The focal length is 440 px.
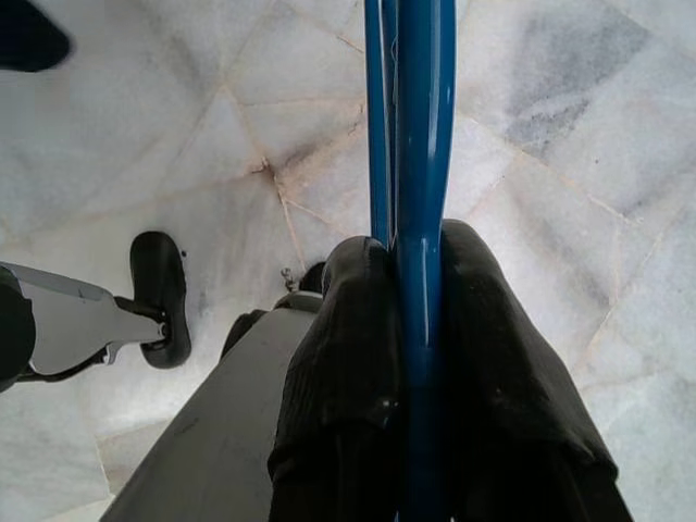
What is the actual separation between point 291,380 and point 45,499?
814 millimetres

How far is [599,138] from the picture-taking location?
628 millimetres

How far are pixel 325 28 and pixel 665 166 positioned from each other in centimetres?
52.0

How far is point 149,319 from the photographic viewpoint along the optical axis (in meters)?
0.53

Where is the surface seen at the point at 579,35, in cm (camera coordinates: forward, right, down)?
(61.4, 32.7, -31.0)

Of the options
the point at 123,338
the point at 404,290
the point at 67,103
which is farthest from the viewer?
the point at 67,103

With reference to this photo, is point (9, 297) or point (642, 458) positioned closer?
point (9, 297)

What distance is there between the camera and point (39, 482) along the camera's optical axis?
0.65 metres

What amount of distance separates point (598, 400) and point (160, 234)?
0.69m

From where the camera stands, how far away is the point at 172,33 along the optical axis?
1.967ft

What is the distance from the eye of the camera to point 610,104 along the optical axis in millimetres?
618

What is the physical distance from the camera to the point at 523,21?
2.006 ft

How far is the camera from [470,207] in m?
0.63

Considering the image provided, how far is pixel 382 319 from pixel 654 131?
731mm

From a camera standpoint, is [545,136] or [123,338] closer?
[123,338]

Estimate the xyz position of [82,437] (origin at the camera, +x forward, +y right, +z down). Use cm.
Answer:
(63.9, -39.1, 26.9)

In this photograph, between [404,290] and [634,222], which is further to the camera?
[634,222]

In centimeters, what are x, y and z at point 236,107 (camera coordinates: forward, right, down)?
(60.5, -15.4, -20.5)

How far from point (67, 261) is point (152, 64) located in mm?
301

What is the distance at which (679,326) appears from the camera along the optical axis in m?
0.65

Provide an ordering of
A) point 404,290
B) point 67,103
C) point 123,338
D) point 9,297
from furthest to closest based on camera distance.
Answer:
point 67,103, point 123,338, point 9,297, point 404,290

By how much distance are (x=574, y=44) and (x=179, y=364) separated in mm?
721

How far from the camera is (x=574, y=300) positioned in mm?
642
